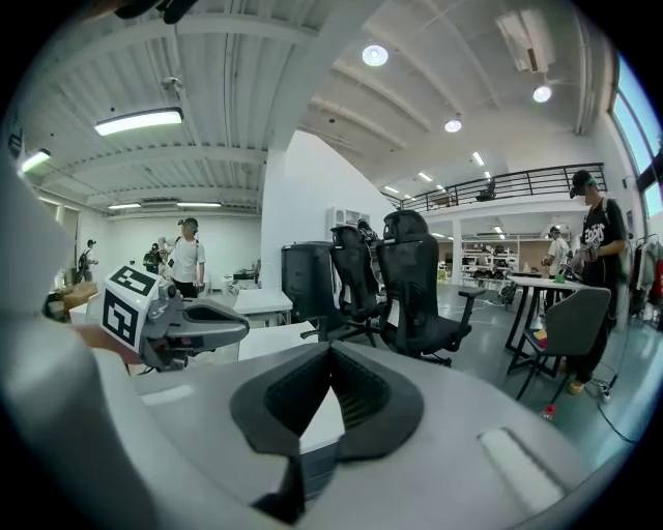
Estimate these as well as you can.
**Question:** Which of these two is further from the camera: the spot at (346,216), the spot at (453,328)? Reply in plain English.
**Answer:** The spot at (346,216) sits farther back.

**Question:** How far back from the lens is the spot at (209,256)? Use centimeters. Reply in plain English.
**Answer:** Close to 385 centimeters.

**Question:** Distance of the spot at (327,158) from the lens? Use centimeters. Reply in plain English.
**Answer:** Around 284 centimeters.

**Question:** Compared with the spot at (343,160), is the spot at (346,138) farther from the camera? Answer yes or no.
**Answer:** Yes.

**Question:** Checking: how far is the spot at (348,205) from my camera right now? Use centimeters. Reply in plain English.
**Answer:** The spot at (348,205) sits about 309 centimeters away.

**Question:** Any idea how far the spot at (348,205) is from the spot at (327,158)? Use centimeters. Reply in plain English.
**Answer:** Just about 107 centimeters.

